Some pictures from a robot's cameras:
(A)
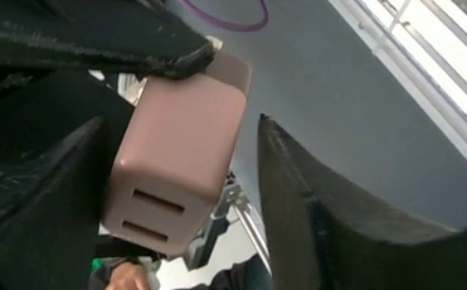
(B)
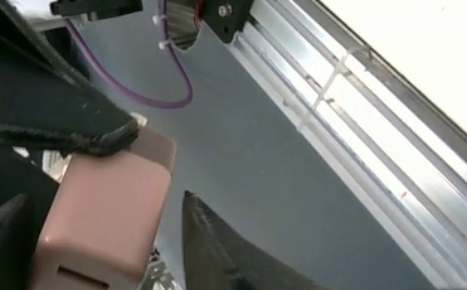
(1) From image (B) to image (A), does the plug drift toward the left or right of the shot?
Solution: Right.
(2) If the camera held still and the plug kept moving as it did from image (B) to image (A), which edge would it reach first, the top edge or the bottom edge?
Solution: The top edge.
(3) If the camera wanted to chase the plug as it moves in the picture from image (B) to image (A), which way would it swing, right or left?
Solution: Right.
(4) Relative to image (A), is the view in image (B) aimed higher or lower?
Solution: Higher.
